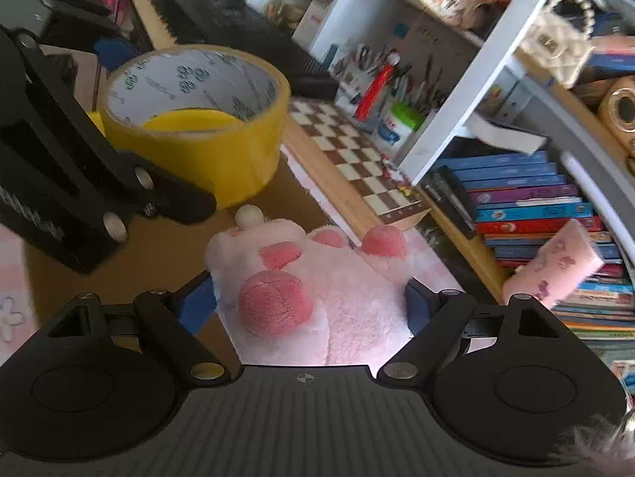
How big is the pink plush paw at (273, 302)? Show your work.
Actual size: about 2.0 cm
Opposite edges: (241, 320), (303, 286)
Apparent size = sqrt((303 - 241)^2 + (320 - 286)^2) = 71 px
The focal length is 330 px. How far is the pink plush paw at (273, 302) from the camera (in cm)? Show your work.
Depth = focal length * actual size / apparent size = 330 * 2.0 / 71 = 9.3 cm
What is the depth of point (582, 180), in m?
0.351
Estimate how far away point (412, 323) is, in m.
0.101
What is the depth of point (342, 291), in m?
0.102
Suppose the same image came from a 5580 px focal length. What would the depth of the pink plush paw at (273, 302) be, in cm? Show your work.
Depth = focal length * actual size / apparent size = 5580 * 2.0 / 71 = 157.2 cm
